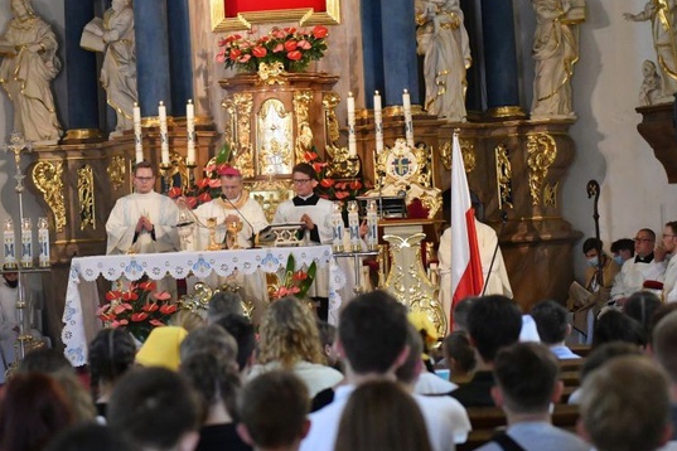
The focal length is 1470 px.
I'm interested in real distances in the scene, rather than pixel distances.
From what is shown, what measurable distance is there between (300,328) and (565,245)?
418 inches

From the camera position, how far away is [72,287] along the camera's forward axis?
12.8 meters

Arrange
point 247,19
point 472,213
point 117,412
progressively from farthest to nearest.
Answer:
point 247,19 → point 472,213 → point 117,412

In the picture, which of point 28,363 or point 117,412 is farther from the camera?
point 28,363

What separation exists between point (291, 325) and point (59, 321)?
10.9 metres

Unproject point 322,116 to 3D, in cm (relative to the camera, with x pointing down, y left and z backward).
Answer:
(-121, 18, -1639)

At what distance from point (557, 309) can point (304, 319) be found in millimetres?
1412

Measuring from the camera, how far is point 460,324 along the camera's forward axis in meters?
8.00

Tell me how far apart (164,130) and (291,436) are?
10.5 metres

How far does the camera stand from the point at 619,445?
3.87 meters

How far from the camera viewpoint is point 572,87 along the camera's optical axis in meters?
17.7

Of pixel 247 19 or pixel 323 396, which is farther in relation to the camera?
pixel 247 19

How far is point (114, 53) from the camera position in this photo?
17.2m

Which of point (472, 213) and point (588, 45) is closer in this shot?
point (472, 213)

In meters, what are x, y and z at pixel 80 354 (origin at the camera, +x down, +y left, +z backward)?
(1.13, 2.26, -12.84)

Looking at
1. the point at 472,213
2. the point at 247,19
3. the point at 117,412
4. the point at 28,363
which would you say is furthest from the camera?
the point at 247,19

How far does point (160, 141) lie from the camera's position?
637 inches

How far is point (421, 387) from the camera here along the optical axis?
6678 mm

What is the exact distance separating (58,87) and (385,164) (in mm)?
5220

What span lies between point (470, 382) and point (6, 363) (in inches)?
442

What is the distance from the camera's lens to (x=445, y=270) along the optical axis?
1453 cm

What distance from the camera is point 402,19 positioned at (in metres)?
16.1

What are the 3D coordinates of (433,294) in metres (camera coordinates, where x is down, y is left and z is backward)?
(0.63, -0.87, -13.54)
